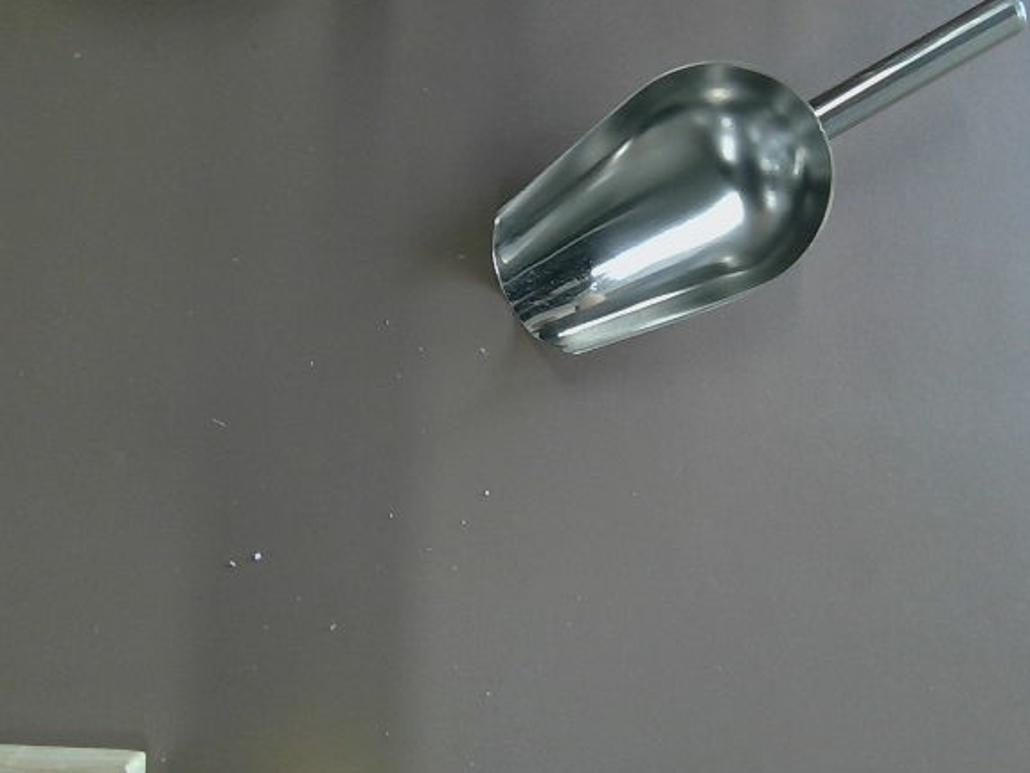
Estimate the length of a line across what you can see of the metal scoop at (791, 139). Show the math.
Actual span ≈ 23.8 cm
Edge pixels: (502, 284), (1023, 24)
Span in the image = √((1023 − 502)² + (284 − 24)²) = 582 px
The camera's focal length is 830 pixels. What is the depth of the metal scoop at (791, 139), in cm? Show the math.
Depth = focal length × actual span / span in the image = 830 × 23.8 / 582 = 33.9 cm
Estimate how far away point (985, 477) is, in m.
0.38
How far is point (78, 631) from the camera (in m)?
0.35
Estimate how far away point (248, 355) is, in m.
0.36
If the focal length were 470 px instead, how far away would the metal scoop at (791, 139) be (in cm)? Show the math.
Depth = focal length × actual span / span in the image = 470 × 23.8 / 582 = 19.2 cm
